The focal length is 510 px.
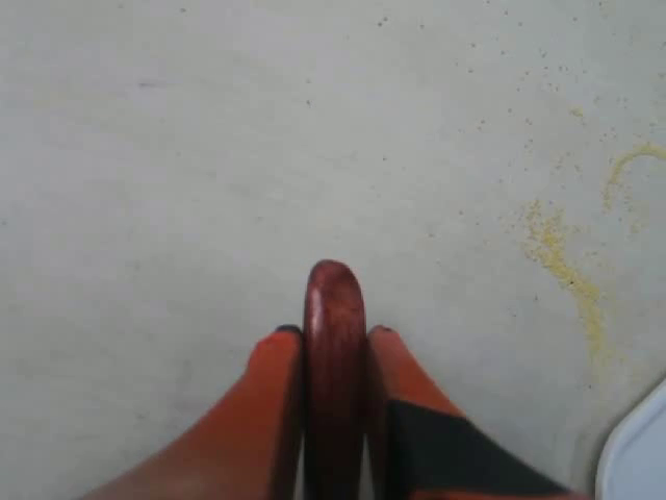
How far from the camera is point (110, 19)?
0.16 m

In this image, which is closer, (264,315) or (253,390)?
(253,390)

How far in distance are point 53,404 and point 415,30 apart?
0.18 meters

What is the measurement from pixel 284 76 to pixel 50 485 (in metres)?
0.14

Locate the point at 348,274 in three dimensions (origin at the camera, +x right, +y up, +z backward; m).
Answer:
(0.004, -0.011, -0.115)

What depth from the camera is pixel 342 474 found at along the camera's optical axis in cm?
10.5

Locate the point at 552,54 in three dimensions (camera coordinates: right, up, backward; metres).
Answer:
(0.103, 0.080, -0.241)

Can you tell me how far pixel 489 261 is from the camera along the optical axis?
212 mm

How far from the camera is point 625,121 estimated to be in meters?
0.26

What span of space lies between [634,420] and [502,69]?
0.532 ft

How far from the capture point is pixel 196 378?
15.9 centimetres

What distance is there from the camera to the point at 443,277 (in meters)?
0.20

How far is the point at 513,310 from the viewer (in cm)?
21.3

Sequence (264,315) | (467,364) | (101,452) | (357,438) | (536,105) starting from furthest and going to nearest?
(536,105) → (467,364) → (264,315) → (101,452) → (357,438)

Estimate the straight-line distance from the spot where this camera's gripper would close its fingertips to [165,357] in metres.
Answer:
0.06

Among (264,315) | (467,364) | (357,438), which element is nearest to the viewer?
(357,438)

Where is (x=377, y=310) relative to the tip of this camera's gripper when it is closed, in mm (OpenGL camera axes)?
(15, 1, -68)

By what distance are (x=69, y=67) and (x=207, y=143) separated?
0.04m

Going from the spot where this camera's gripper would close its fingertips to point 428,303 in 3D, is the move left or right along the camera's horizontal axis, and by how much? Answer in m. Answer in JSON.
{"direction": "right", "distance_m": 0.035}

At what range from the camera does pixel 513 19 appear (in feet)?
0.77

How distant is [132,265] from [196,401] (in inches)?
1.81

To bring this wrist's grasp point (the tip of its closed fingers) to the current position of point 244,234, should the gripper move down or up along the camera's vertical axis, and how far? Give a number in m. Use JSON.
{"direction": "up", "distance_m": 0.029}

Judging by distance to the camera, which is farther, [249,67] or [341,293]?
[249,67]

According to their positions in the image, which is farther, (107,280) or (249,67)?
(249,67)

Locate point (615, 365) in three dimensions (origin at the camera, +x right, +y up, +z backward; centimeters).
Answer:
(12.8, -6.2, -23.3)

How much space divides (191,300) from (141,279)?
17 mm

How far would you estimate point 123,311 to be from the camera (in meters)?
0.15
